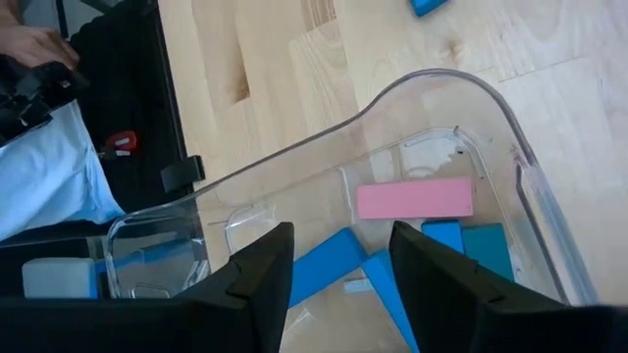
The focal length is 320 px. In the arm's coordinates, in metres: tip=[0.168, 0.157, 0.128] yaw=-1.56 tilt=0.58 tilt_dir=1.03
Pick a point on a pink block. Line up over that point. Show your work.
Pink block: pixel (430, 199)
Where the gripper would land: (419, 196)
Error right in the image ~ 0.007 m
Error up in the image ~ -0.002 m
Image right, in the arm's axes = (cos(yaw), sin(yaw)) = (cos(-1.56), sin(-1.56)) = (0.011, -1.000)
Image up, in the arm's axes = (-sin(yaw), cos(yaw)) = (1.000, 0.011)
Move = error right * image right + error up * image up = 0.007 * (0.011, -1.000) + (-0.002) * (1.000, 0.011) = (-0.002, -0.007) m
Goal = tip + move = (0.168, 0.157) + (-0.002, -0.007) = (0.166, 0.150) m
Distance to move = sqrt((-0.002)**2 + (-0.007)**2) = 0.007 m
Lined up to begin with (within 0.02 m)? 0.007 < 0.02, so yes
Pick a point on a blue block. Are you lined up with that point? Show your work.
Blue block: pixel (339, 255)
Where the gripper would land: (419, 196)
Error right in the image ~ -0.058 m
Error up in the image ~ -0.048 m
Image right, in the arm's axes = (cos(yaw), sin(yaw)) = (cos(-1.56), sin(-1.56)) = (0.011, -1.000)
Image up, in the arm's axes = (-sin(yaw), cos(yaw)) = (1.000, 0.011)
Move = error right * image right + error up * image up = -0.058 * (0.011, -1.000) + (-0.048) * (1.000, 0.011) = (-0.049, 0.057) m
Goal = tip + move = (0.168, 0.157) + (-0.049, 0.057) = (0.119, 0.214) m
Distance to move = sqrt((-0.049)**2 + 0.057**2) = 0.075 m
Lined up (within 0.02 m)? 0.075 >= 0.02, so no
